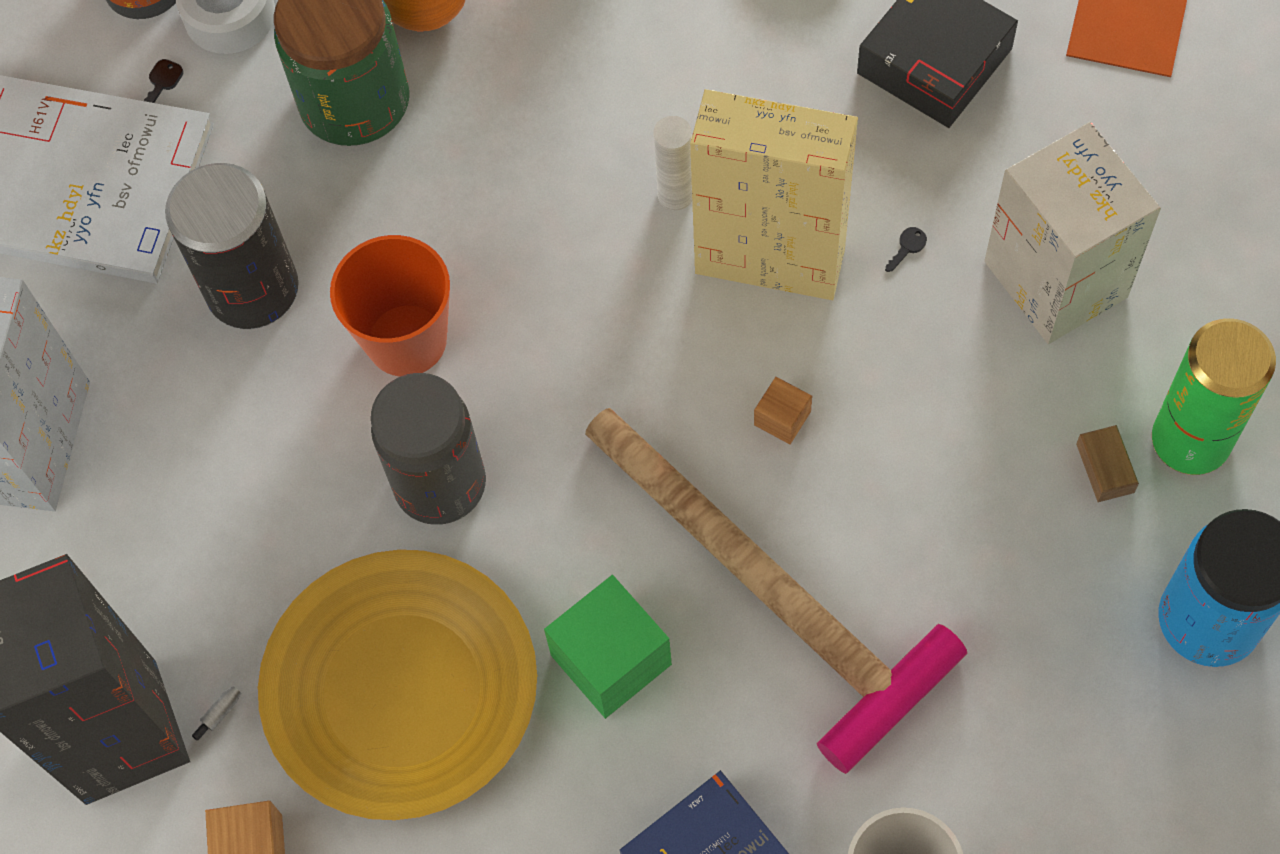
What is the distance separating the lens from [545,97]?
1.560m

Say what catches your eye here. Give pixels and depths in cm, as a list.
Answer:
- box (771,193): 136.9 cm

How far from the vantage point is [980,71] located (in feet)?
4.977

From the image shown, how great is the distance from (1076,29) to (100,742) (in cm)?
84.5

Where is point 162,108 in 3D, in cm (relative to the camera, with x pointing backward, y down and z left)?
(-155.2, -23.0, 34.5)

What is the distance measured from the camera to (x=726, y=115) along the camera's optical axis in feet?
4.402

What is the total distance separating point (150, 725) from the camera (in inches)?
50.72

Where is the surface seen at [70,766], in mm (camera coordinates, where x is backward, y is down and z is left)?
(-1294, 204, 343)

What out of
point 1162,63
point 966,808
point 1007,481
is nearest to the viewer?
point 966,808

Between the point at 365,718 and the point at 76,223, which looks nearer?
the point at 365,718

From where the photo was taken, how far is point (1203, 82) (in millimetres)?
1542

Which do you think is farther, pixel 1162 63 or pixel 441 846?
pixel 1162 63

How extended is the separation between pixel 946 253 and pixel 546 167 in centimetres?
29.0

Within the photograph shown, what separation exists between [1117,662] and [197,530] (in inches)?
23.99

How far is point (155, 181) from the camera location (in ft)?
5.013

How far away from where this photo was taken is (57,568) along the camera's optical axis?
1210 mm

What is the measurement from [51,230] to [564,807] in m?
0.552

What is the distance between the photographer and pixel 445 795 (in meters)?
1.337
